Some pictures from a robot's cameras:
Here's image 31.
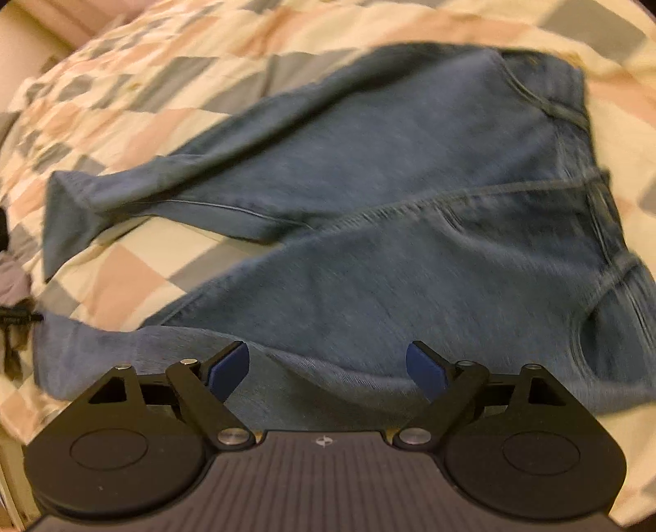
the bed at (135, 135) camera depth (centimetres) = 43
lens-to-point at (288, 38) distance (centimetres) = 36
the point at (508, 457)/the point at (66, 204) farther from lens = point at (66, 204)
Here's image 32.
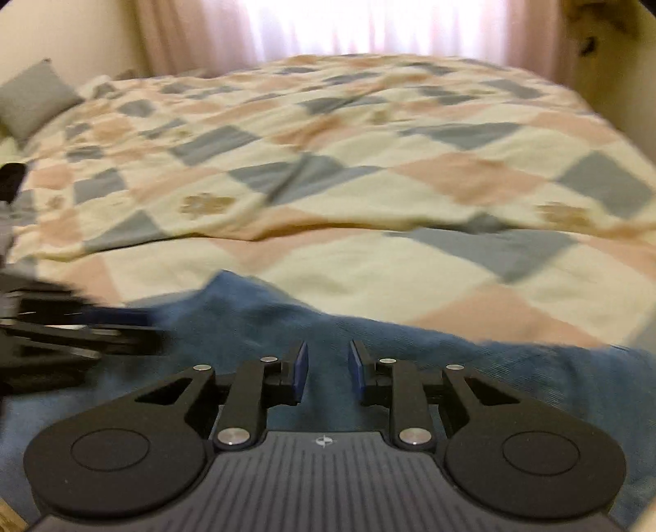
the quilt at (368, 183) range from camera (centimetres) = 36
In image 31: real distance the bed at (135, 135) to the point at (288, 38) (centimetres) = 31
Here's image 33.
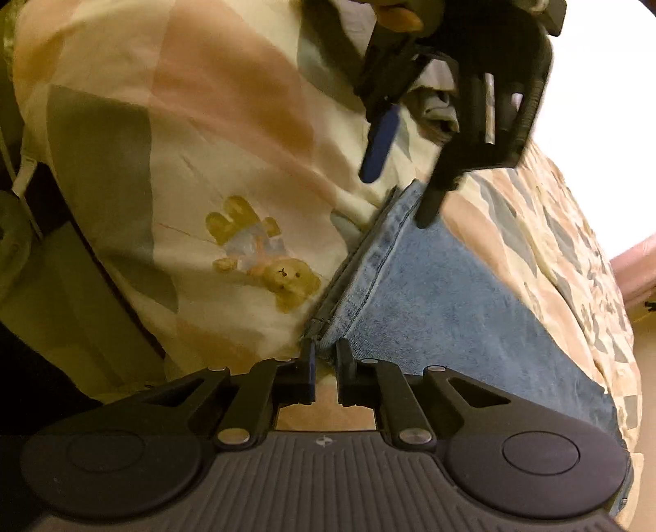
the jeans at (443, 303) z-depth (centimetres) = 20
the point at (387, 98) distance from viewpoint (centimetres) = 16
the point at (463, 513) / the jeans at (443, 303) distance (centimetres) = 18
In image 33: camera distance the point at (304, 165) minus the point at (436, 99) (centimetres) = -8
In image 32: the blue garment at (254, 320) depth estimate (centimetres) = 20
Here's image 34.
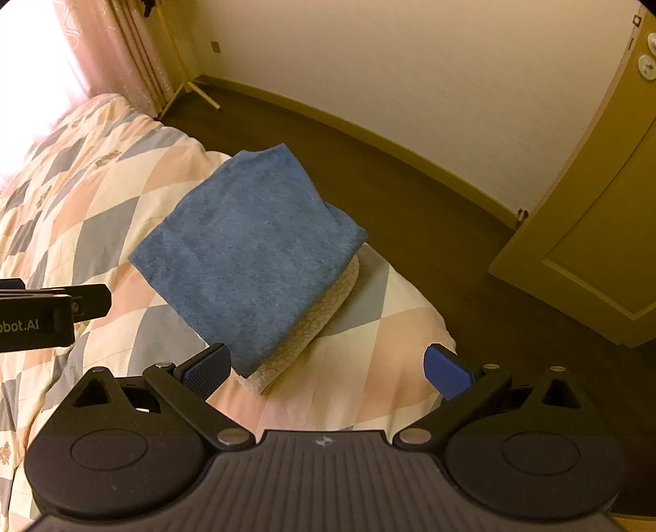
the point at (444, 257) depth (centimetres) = 112
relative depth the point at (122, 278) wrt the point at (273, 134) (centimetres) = -104
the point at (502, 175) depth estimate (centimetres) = 104
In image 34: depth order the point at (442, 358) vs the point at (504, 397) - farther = point at (442, 358)
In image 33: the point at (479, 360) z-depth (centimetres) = 20
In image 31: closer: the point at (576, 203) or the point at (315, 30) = point at (576, 203)
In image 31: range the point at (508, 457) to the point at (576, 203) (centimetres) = 23
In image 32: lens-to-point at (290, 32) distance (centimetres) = 133
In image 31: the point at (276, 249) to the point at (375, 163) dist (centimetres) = 12
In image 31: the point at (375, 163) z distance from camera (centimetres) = 26
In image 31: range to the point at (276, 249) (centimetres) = 26
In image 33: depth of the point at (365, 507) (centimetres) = 4
